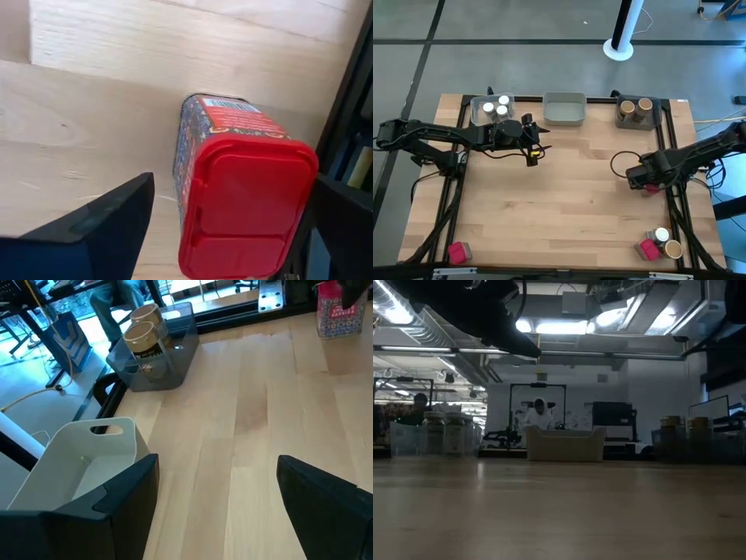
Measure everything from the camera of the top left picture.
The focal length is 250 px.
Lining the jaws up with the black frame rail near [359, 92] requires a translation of 3.2 inches to the right and 1.1 inches up.
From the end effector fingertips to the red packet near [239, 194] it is 0.7 inches.
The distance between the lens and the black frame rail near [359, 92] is 6.1 inches.
